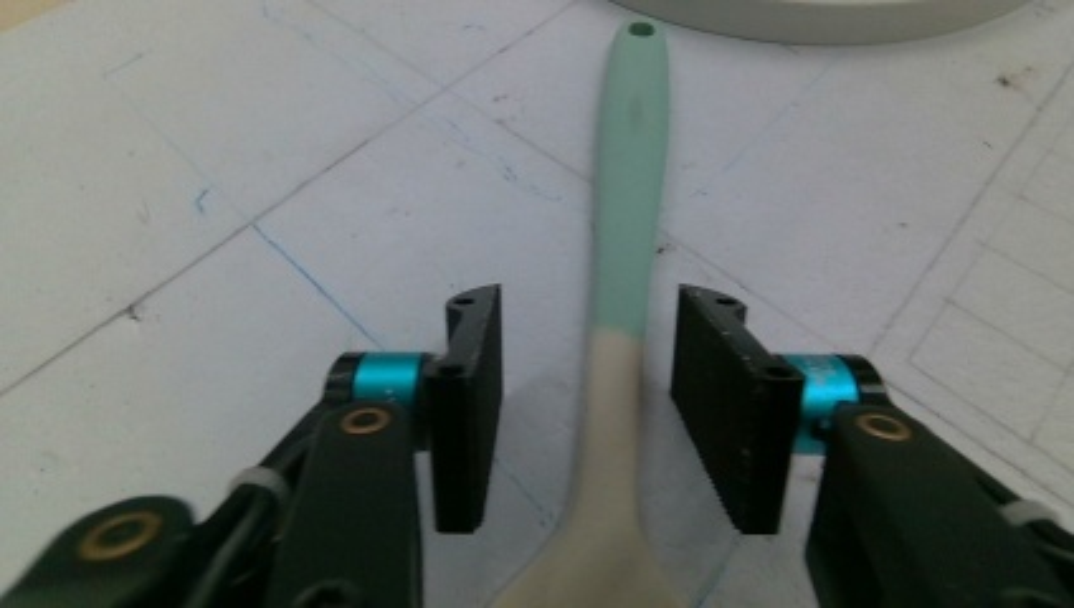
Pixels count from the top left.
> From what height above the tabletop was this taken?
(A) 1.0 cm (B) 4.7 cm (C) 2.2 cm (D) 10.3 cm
D
